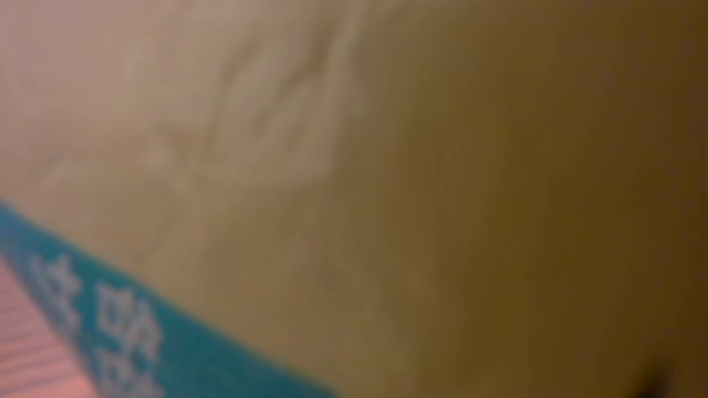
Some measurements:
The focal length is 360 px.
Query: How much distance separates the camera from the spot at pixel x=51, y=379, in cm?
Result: roughly 16 centimetres
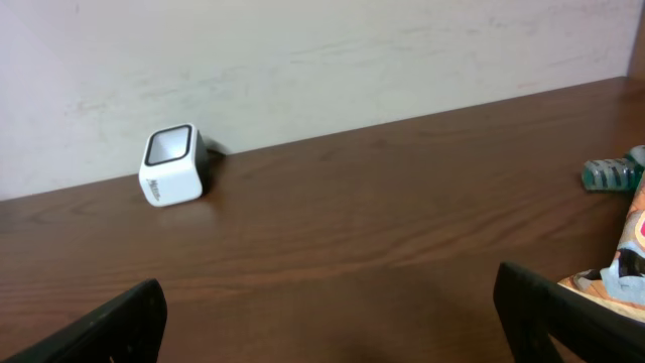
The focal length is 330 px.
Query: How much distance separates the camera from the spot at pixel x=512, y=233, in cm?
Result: roughly 33 centimetres
